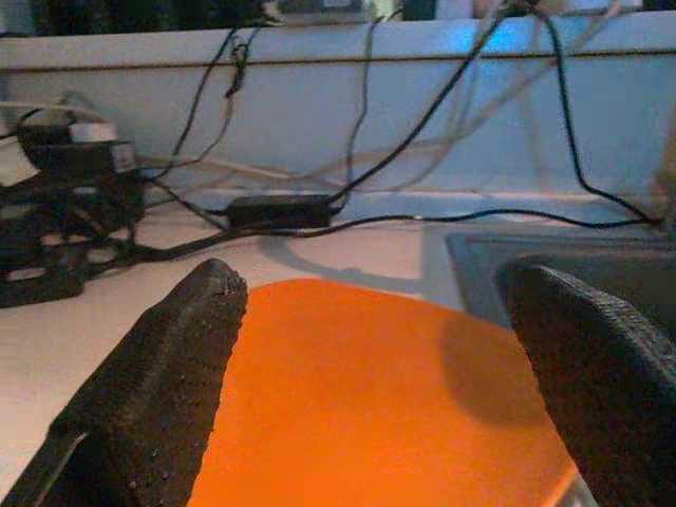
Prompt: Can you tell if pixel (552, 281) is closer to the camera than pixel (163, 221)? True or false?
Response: True.

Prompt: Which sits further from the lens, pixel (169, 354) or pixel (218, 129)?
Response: pixel (218, 129)

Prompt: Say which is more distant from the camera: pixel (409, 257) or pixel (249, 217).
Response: pixel (249, 217)

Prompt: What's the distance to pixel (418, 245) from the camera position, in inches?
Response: 19

